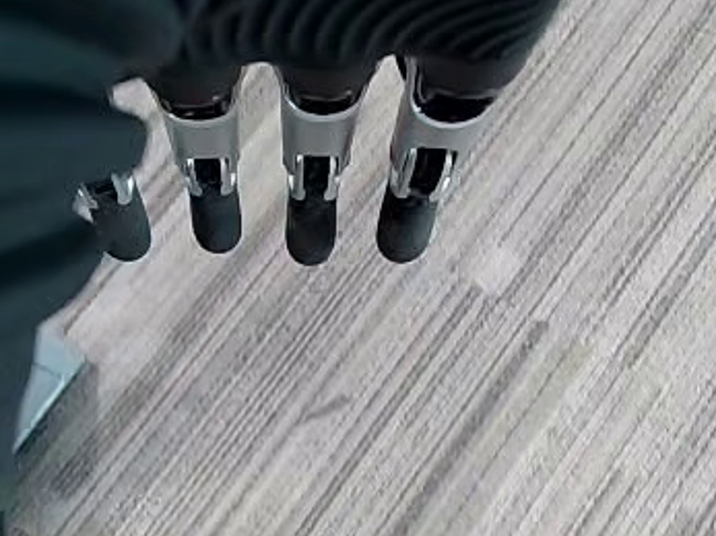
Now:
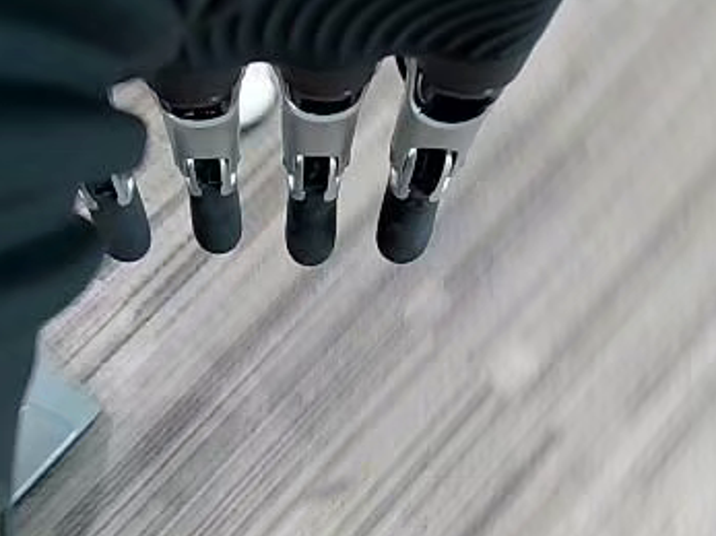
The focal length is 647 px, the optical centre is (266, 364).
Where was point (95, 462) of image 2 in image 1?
[88, 411]
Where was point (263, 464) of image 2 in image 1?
[260, 389]
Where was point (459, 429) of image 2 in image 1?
[449, 330]
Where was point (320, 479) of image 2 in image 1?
[318, 398]
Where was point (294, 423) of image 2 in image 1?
[285, 350]
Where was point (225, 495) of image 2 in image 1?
[226, 424]
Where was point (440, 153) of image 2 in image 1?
on the gripper
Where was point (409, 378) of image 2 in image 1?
[394, 287]
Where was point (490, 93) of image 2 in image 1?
on the gripper
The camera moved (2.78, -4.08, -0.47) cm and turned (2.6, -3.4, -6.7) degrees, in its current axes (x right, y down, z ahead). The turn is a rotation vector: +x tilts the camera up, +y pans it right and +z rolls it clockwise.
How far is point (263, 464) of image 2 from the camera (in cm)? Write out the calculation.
In image 1: (260, 389)
Lens distortion: small
With the camera's turn undone = (260, 389) rotated by (-2.6, 3.4, 6.7) degrees = (294, 420)
Parallax in y = 420 - 464 = -44 px
Pixels from centre = 420 - 364 = 56 px
Depth = (focal length · move down - pixels from centre · move ahead) / parallax = (647 · (-4.08) - 56 · (-0.47)) / (-44) = (-2639.76 - (-26.32)) / (-44) = -2613.44 / (-44) = 59.4 cm
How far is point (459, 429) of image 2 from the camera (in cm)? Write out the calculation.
In image 1: (449, 330)
Lens distortion: small
With the camera's turn undone = (449, 330) rotated by (-2.6, 3.4, 6.7) degrees = (492, 383)
Parallax in y = 383 - 429 = -46 px
Pixels from centre = 383 - 364 = 19 px
Depth = (focal length · move down - pixels from centre · move ahead) / parallax = (647 · (-4.08) - 19 · (-0.47)) / (-46) = (-2639.76 - (-8.93)) / (-46) = -2630.83 / (-46) = 57.2 cm
